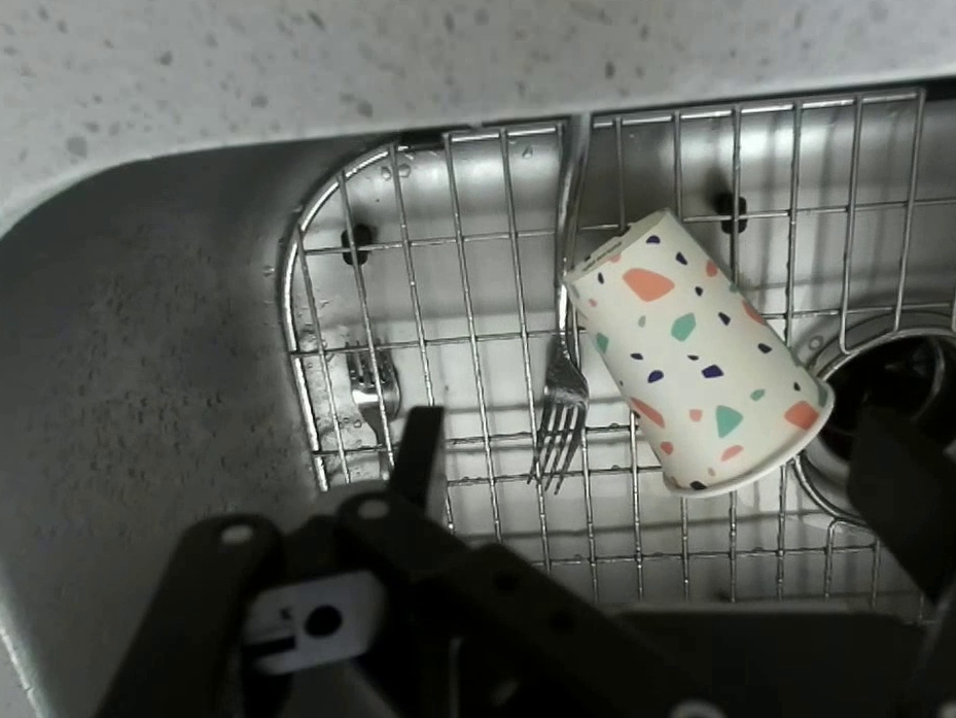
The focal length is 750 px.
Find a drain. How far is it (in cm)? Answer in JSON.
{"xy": [911, 387], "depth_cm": 46.9}
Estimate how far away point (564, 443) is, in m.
0.409
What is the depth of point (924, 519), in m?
0.132
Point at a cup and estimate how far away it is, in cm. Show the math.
Position in the image: (698, 356)
Edge pixels: (625, 401), (755, 310)
Size in pixels = sqrt((755 - 625)^2 + (401 - 310)^2) = 159 px
Actual size ≈ 6.7 cm
Depth = focal length * actual size / size in pixels = 750 * 6.7 / 159 = 31.6 cm
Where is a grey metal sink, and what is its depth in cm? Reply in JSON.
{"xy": [116, 387], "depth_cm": 28.5}
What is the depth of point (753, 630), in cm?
9.2
